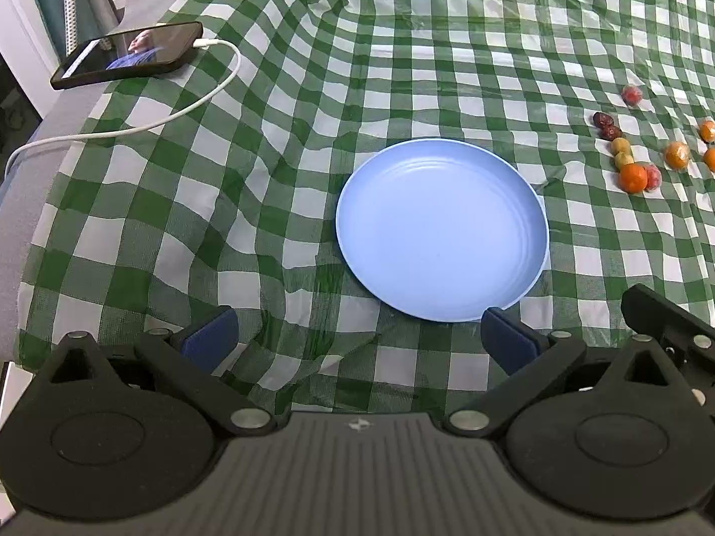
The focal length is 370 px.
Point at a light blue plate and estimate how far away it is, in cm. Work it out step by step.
Pixel: (443, 231)
Edge pixels: (342, 190), (541, 269)
Span in pixels = √((541 - 342)² + (269 - 190)²) = 214 px
True span ≈ 19.8 cm
Depth = focal length × true span / span in pixels = 370 × 19.8 / 214 = 34.2 cm
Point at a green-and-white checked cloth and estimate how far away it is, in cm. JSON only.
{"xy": [488, 17], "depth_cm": 52.9}
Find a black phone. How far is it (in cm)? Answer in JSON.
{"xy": [148, 50], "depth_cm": 27.7}
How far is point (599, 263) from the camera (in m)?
0.321
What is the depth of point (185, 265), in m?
0.233
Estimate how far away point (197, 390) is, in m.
0.066
